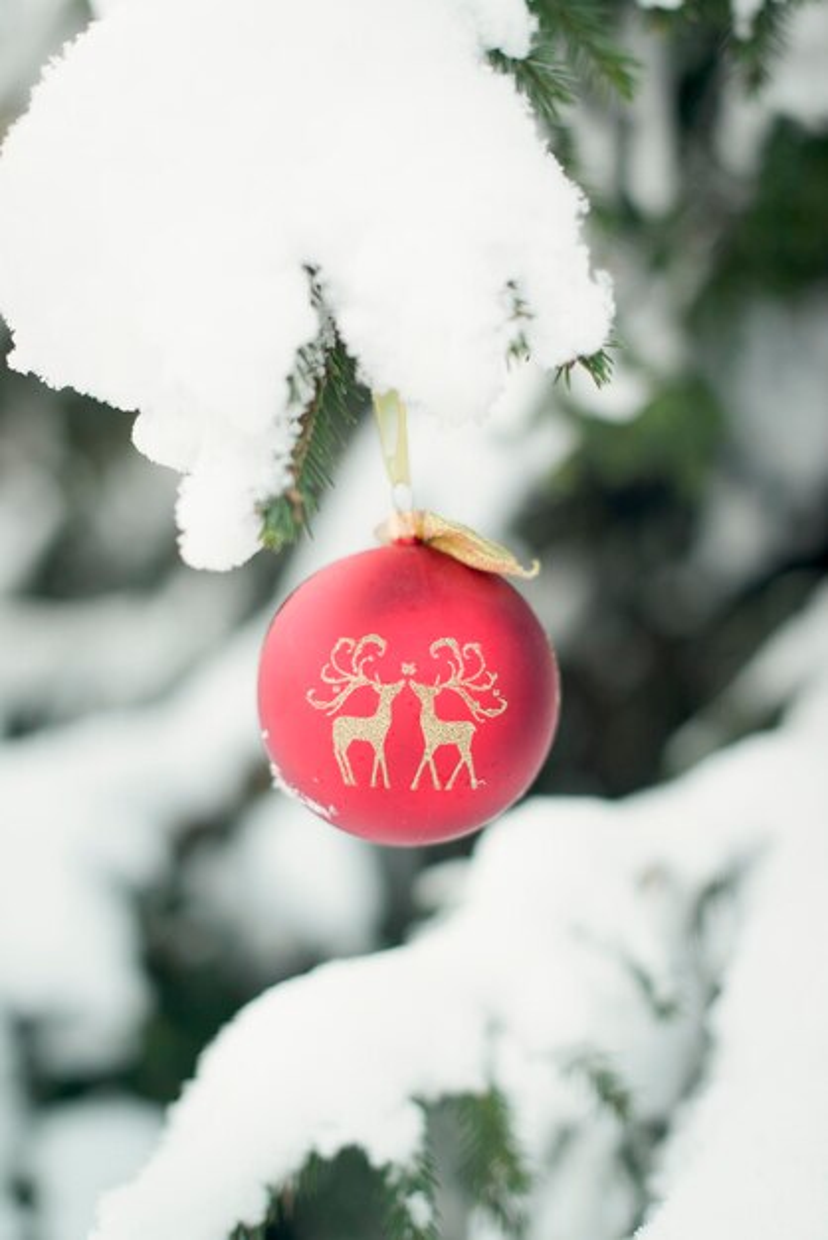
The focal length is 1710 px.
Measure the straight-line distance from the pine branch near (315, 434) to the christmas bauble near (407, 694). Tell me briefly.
Around 7.9 centimeters.
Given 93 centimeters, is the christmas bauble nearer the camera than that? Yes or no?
Yes
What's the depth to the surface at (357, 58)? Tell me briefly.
44.2 centimeters or so.
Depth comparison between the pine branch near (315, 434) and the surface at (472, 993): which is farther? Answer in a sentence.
The surface at (472, 993) is further.
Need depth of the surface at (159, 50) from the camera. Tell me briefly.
Approximately 43.9 centimeters.
